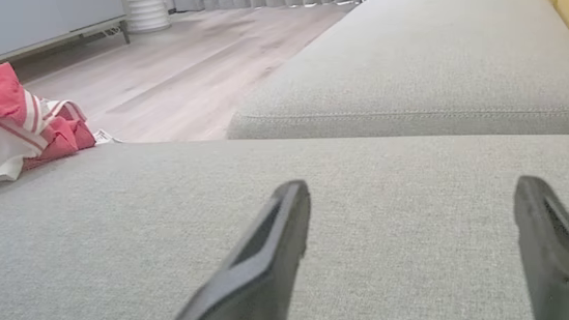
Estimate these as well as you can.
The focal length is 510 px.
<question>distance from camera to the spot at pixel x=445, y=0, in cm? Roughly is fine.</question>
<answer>Depth: 118 centimetres.</answer>
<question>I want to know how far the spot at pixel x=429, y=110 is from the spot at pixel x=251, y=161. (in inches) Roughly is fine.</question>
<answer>11 inches</answer>
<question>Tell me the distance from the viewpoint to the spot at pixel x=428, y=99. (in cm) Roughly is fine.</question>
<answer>Somewhere near 66 centimetres.</answer>
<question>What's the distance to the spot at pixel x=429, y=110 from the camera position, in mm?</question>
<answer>Its depth is about 647 millimetres.</answer>
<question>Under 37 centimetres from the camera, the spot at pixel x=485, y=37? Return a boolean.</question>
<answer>False</answer>
